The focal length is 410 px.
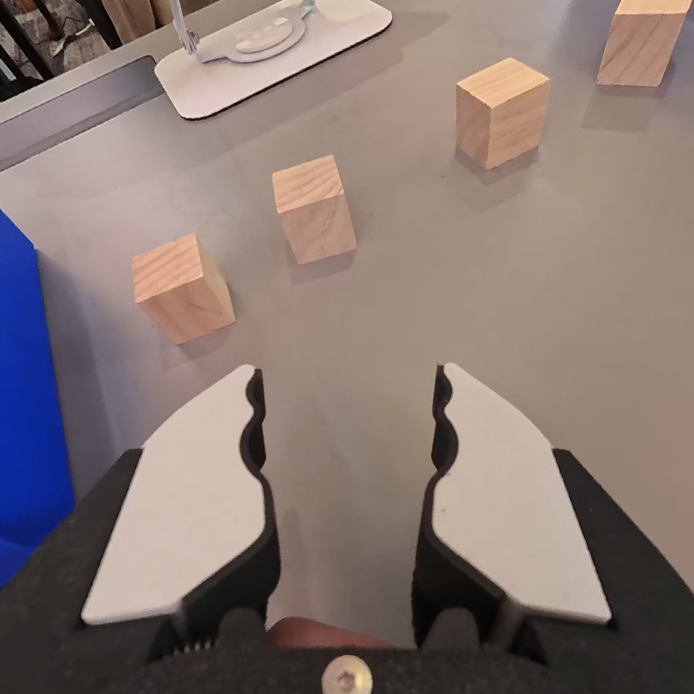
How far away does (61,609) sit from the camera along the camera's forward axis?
0.056 metres

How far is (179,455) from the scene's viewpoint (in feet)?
0.284

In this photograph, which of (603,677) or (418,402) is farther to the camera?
(418,402)

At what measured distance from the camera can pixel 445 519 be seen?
0.071m

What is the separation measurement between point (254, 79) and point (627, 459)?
1.448ft

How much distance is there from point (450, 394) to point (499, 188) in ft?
0.676

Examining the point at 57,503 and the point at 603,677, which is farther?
the point at 57,503

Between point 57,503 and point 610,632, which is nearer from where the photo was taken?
point 610,632

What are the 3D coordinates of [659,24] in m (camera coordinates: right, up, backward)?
(0.188, 0.190, -0.271)

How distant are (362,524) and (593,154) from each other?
0.261 meters

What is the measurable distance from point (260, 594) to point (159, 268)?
0.204 meters

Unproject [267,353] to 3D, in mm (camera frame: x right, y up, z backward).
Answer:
(-44, -6, -233)

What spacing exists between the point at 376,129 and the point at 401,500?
0.285m

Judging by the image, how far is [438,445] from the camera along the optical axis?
10.2 centimetres

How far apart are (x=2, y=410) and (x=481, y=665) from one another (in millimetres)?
224

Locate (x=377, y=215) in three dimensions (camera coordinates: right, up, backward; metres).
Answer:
(0.020, 0.082, -0.280)

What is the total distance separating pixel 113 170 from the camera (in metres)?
0.394

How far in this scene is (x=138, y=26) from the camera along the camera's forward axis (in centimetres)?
113.9

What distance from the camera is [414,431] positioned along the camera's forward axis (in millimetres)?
186

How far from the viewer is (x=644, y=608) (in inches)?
2.18

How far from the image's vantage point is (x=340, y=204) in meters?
0.241
